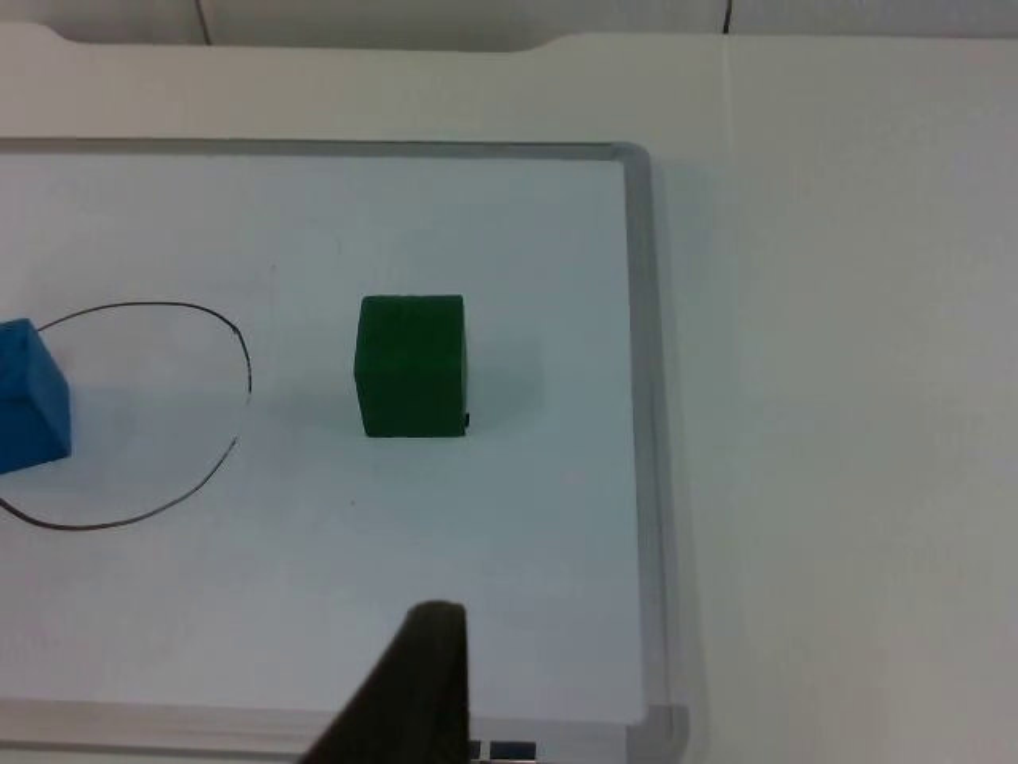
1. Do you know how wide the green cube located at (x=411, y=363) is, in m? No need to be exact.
0.05 meters
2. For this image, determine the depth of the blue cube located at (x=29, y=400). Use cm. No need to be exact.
43 centimeters
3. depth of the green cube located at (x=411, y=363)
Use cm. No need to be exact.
43 centimeters
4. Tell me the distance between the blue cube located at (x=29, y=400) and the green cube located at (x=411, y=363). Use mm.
168 millimeters
